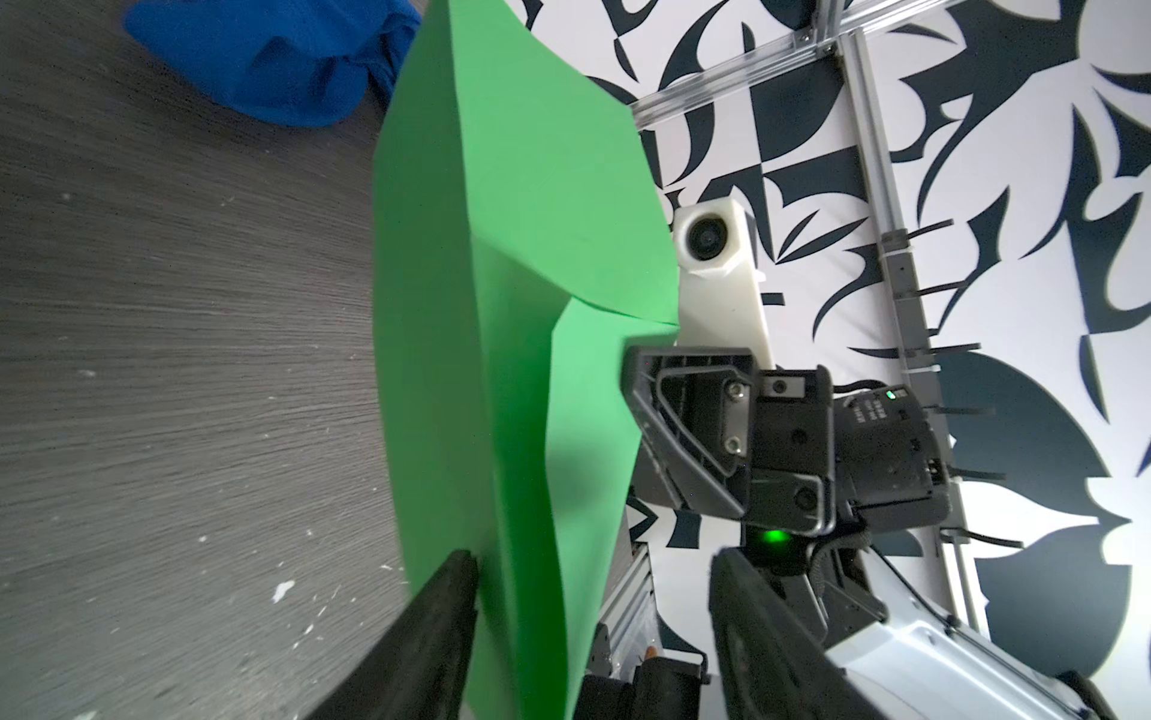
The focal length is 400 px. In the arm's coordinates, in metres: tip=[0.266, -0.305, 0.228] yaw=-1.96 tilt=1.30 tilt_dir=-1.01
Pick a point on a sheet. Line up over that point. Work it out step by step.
Sheet: at (498, 249)
Spot straight below the gripper: (139, 568)
Gap right in the picture ≈ -0.036 m (as if seen from straight overhead; perspective puts the point's pixel right of the landing spot)
Gap up in the picture ≈ 0.065 m
Picture right, in the arm's axes = (cos(yaw), sin(yaw)) = (cos(-1.96), sin(-1.96)) = (-0.379, -0.925)
Picture up, in the arm's axes = (-sin(yaw), cos(yaw)) = (0.925, -0.379)
Move = gap right * picture right + gap up * picture up = -0.036 * (-0.379, -0.925) + 0.065 * (0.925, -0.379) = (0.074, 0.009) m
Goal = tip + move = (0.266, -0.305) + (0.074, 0.009) = (0.340, -0.296) m
Length of the move = sqrt(0.074^2 + 0.009^2) = 0.075 m
Lined up to begin with (within 0.02 m)? 0.075 >= 0.02, so no
